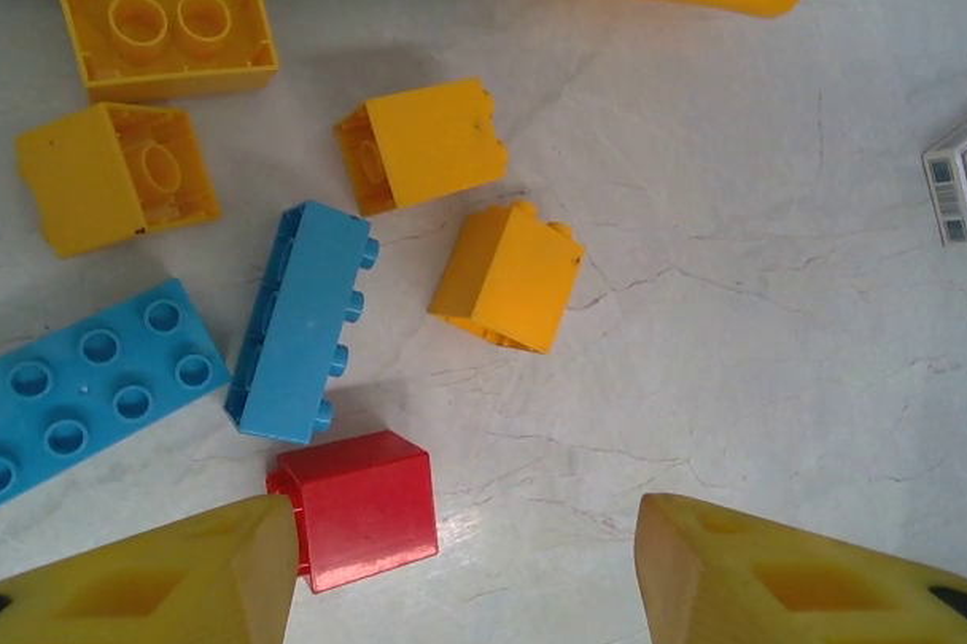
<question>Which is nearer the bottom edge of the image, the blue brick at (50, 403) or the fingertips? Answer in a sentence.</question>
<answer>The fingertips are nearer the bottom of the image than the blue brick at (50, 403).</answer>
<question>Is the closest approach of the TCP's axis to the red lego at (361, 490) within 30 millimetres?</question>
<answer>no</answer>
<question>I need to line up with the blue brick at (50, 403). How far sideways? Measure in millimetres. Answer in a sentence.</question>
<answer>To line the gripper up with the blue brick at (50, 403), it needs to move 100 millimetres left.</answer>
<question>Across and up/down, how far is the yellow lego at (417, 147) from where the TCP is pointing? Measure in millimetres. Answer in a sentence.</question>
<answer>The alignment correction needed for the yellow lego at (417, 147) in the end effector's frame is 13 millimetres left and 31 millimetres up.</answer>
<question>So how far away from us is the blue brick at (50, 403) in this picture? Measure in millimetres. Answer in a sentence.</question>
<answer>Along the camera's viewing axis, the blue brick at (50, 403) is 150 millimetres out.</answer>
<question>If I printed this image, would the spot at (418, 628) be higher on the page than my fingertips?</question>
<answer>No.</answer>
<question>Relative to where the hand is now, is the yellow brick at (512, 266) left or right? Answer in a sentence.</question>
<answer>The yellow brick at (512, 266) is positioned to the gripper's right.</answer>
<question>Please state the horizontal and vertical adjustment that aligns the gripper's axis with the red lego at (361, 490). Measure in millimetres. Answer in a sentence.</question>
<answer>In the gripper's own frame, pointing the fingers straight at the red lego at (361, 490) calls for a shift of 28 millimetres left and 54 millimetres down.</answer>
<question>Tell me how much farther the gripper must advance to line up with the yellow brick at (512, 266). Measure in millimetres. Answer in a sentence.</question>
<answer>The forward distance from the fingertips along the tool axis to the yellow brick at (512, 266) is 112 millimetres.</answer>
